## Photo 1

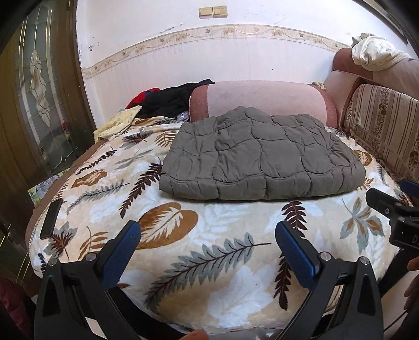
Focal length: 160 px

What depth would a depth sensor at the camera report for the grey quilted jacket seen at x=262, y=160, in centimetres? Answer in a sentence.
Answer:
From where the picture was taken, the grey quilted jacket seen at x=262, y=160 is about 31.2 cm away.
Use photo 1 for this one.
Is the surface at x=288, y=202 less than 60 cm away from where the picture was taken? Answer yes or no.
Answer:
yes
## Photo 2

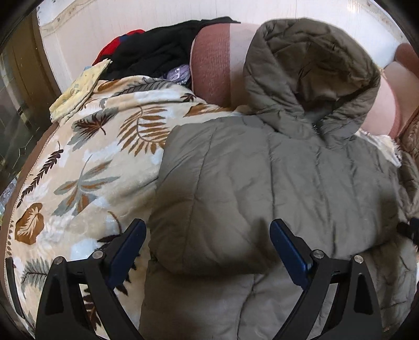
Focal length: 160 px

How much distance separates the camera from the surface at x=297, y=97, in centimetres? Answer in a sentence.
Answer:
The surface at x=297, y=97 is at a depth of 26.5 cm.
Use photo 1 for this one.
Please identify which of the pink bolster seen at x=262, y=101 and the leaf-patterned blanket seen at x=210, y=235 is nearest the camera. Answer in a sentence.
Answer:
Of the pink bolster seen at x=262, y=101 and the leaf-patterned blanket seen at x=210, y=235, nearest the camera position is the leaf-patterned blanket.
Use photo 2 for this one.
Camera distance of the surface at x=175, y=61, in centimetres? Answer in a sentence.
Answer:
The camera is separated from the surface at x=175, y=61 by 37.7 cm.
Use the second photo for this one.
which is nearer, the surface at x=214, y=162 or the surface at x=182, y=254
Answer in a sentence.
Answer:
Weighing the surface at x=214, y=162 against the surface at x=182, y=254 for camera distance, the nearer is the surface at x=182, y=254.
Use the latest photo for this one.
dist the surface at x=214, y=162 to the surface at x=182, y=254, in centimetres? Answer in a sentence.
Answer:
The distance separating the surface at x=214, y=162 and the surface at x=182, y=254 is roughly 9.8 cm.
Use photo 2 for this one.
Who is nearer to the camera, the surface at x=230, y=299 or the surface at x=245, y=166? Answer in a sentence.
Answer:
Weighing the surface at x=230, y=299 against the surface at x=245, y=166 for camera distance, the nearer is the surface at x=230, y=299.
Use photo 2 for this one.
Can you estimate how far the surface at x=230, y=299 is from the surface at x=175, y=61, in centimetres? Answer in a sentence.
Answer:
The surface at x=175, y=61 and the surface at x=230, y=299 are 53.3 cm apart.
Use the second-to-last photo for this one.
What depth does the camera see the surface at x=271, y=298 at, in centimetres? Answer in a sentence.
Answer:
From the lens, the surface at x=271, y=298 is about 17.8 cm away.
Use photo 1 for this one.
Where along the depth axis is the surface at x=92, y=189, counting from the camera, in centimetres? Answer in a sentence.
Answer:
The z-distance from the camera to the surface at x=92, y=189 is 43.1 cm.
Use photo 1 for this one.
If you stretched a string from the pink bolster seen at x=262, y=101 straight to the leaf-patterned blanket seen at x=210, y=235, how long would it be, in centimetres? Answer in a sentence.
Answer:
The distance from the pink bolster seen at x=262, y=101 to the leaf-patterned blanket seen at x=210, y=235 is 65.6 cm.
